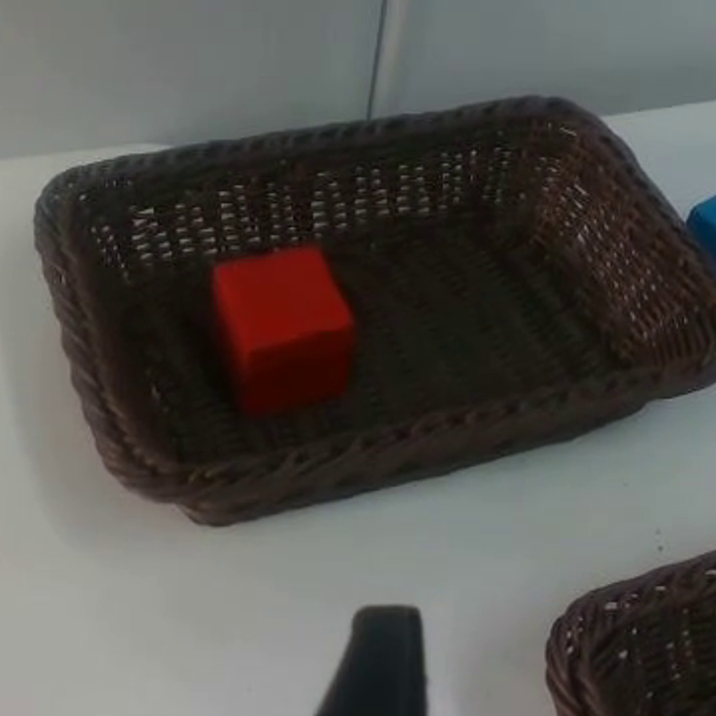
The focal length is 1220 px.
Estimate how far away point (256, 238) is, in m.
0.607
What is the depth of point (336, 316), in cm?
52.4
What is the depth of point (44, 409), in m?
0.562
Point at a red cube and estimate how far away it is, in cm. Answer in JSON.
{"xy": [284, 320], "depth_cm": 52.0}
